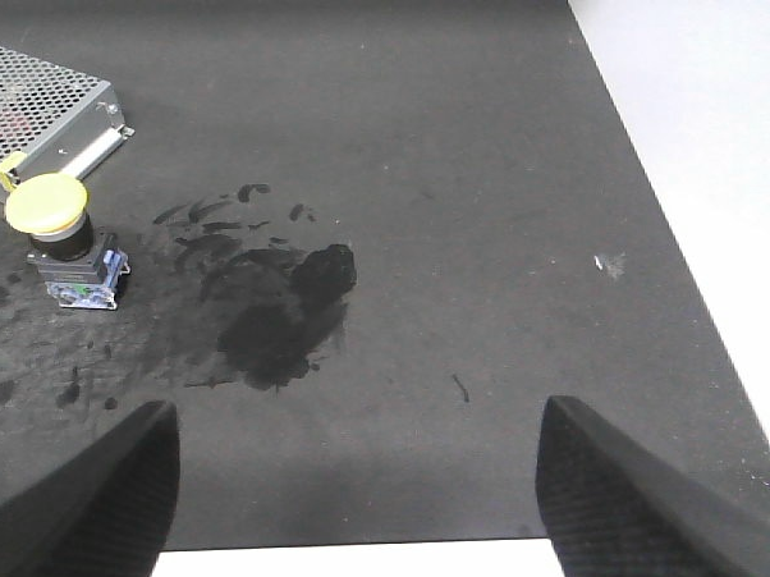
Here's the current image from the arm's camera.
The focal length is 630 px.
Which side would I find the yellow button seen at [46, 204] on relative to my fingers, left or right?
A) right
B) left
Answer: B)
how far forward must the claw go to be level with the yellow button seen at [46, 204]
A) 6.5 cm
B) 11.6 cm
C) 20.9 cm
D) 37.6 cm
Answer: C)
